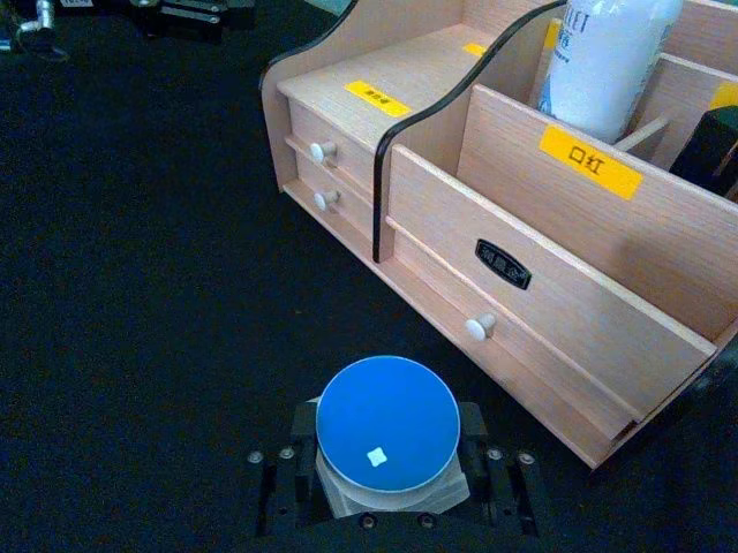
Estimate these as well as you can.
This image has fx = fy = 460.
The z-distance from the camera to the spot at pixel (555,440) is 22.4 cm.
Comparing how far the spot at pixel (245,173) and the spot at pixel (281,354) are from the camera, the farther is the spot at pixel (245,173).
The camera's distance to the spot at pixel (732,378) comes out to 24.4 cm.
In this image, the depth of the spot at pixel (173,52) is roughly 52.9 cm.
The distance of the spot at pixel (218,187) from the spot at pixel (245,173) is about 2.5 cm.
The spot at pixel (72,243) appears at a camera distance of 31.3 cm.
